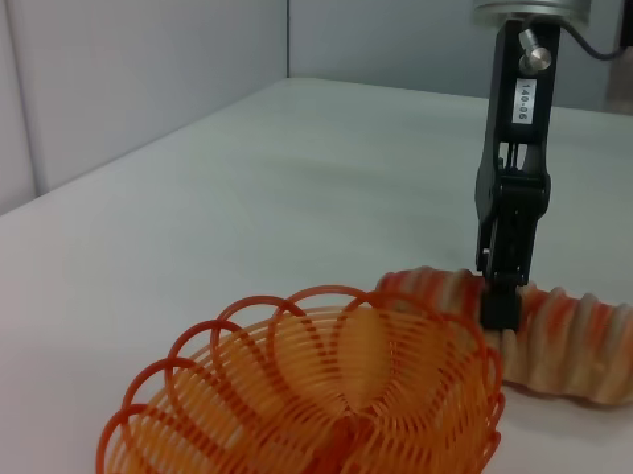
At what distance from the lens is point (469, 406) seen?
0.329 m

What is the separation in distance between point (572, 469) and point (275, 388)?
0.127 m

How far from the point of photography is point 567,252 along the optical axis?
505 millimetres

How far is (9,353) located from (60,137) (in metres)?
0.230

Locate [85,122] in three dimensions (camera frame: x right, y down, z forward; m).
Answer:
(-0.174, -0.087, 0.617)

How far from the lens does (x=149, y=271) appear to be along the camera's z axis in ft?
1.597

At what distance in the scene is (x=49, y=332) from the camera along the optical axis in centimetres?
42.8

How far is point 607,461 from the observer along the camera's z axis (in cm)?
33.4

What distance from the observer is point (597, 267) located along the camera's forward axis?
48.9cm

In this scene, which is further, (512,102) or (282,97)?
(282,97)

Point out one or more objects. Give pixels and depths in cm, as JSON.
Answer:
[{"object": "basket", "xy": [307, 428], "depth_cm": 33.9}, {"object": "bread", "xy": [583, 346], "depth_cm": 35.3}]

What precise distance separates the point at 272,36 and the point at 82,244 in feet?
1.336

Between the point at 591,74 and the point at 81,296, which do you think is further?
the point at 591,74

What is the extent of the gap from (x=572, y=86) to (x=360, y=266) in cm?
43.5

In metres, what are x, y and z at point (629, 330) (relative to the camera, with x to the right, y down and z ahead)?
(0.139, 0.042, 0.355)

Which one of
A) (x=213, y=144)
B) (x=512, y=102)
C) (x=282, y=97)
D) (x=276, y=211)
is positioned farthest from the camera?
(x=282, y=97)

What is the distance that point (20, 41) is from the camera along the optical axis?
1.795 ft

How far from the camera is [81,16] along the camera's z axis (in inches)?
23.27
